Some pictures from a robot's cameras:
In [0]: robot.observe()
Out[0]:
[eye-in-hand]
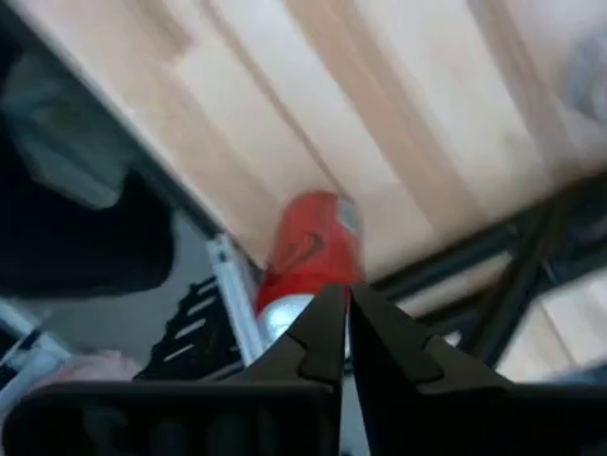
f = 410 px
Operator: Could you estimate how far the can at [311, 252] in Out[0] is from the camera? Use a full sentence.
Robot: From where the picture was taken, the can at [311, 252] in Out[0] is about 0.243 meters away.
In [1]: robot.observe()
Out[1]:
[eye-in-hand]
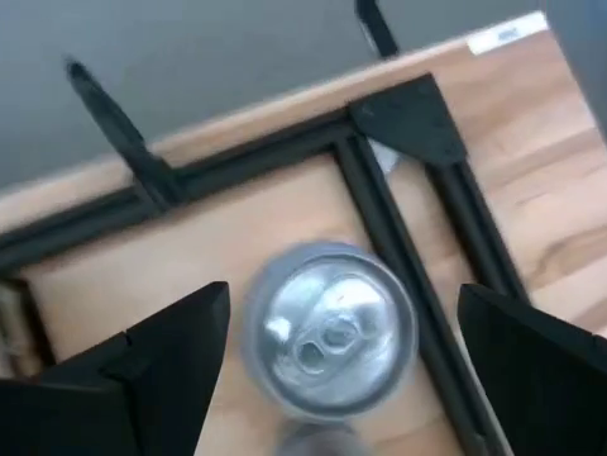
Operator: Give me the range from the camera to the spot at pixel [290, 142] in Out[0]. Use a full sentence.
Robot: The distance from the camera to the spot at pixel [290, 142] in Out[0] is 0.293 meters.
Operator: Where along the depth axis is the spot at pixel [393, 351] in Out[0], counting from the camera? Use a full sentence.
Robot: The range from the camera to the spot at pixel [393, 351] in Out[0] is 0.068 meters.
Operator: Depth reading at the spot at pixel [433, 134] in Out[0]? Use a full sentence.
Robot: Measured from the camera, the spot at pixel [433, 134] in Out[0] is 0.279 meters away.
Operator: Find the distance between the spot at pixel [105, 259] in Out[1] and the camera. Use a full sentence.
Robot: Relative to the camera, the spot at pixel [105, 259] in Out[1] sits at a depth of 0.237 meters.
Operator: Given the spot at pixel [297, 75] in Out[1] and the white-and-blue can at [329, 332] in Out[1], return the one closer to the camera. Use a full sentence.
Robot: Between the spot at pixel [297, 75] in Out[1] and the white-and-blue can at [329, 332] in Out[1], the one closer to the camera is the white-and-blue can at [329, 332] in Out[1].
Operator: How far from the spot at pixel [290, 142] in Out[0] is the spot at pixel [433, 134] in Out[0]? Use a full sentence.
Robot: As the crow flies, the spot at pixel [433, 134] in Out[0] to the spot at pixel [290, 142] in Out[0] is 0.099 meters.
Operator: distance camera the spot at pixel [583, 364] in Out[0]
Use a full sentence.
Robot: The depth of the spot at pixel [583, 364] in Out[0] is 0.376 meters.
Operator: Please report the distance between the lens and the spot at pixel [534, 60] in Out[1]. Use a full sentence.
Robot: The z-distance from the camera to the spot at pixel [534, 60] in Out[1] is 0.273 meters.
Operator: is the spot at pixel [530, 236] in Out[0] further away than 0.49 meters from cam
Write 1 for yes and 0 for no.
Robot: 0
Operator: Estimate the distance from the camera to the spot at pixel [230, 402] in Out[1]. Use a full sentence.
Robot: The spot at pixel [230, 402] in Out[1] is at a depth of 0.236 meters.
